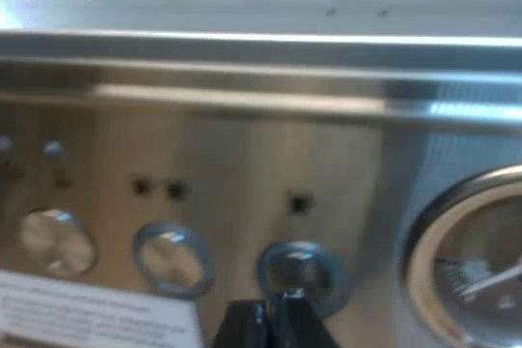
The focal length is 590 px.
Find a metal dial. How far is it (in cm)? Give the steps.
Pixel: (56, 240)
Edges: (34, 211), (78, 274)
Size in the image = √((78 − 34)² + (274 − 211)²) = 77 px
Real size ≈ 1.9 cm
Depth = focal length × real size ÷ size in the image = 590 × 1.9 ÷ 77 = 14.6 cm
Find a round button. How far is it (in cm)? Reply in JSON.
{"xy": [301, 277], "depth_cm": 12.5}
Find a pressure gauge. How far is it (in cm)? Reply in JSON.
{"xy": [506, 263], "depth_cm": 11.0}
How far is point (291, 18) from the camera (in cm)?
10.6
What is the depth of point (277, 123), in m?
0.106
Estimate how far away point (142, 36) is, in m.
0.109
